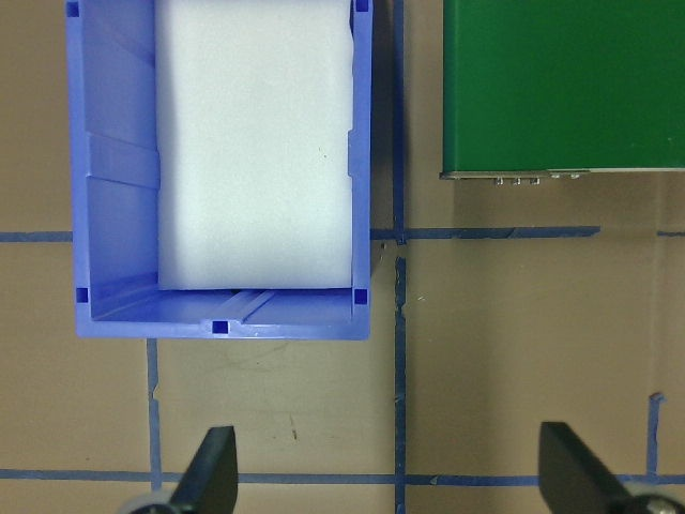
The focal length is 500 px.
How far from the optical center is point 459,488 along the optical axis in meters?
0.474

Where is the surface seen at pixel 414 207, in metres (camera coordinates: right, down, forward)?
(0.063, -0.046, 0.457)

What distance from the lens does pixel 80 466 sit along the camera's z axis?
0.492 meters

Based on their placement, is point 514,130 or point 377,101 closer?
point 514,130

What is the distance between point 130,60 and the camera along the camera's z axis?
0.392 m

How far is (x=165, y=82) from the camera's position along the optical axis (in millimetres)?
432

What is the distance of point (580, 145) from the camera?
0.379 m

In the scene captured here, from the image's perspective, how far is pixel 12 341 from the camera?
487 millimetres

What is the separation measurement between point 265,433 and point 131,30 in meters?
0.373

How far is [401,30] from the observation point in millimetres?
447

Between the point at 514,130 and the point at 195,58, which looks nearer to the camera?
the point at 514,130

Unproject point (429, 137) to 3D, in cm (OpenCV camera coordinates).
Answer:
(7.6, -11.0, 45.2)

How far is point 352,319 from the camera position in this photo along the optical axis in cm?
32.6

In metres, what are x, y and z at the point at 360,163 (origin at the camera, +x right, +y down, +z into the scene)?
(0.009, -0.063, 0.329)

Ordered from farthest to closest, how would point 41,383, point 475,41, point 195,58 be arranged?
1. point 41,383
2. point 195,58
3. point 475,41

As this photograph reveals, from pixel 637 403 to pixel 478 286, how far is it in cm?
18.3

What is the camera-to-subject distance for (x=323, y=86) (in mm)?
428

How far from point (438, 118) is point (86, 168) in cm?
29.2

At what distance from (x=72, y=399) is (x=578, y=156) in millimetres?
510

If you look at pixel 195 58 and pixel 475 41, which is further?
pixel 195 58

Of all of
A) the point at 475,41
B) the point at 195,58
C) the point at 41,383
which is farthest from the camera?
the point at 41,383

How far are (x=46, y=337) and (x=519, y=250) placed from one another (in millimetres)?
462

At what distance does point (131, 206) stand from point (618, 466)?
0.492m
